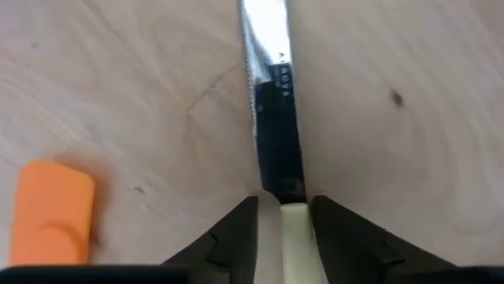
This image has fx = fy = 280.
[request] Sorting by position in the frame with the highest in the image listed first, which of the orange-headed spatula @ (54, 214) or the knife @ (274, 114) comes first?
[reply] the knife
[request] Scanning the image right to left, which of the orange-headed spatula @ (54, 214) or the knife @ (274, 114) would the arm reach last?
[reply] the orange-headed spatula
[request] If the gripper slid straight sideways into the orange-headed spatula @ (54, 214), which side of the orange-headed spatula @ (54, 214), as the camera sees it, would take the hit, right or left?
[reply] right
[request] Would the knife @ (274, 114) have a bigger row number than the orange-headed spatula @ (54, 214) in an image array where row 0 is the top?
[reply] no
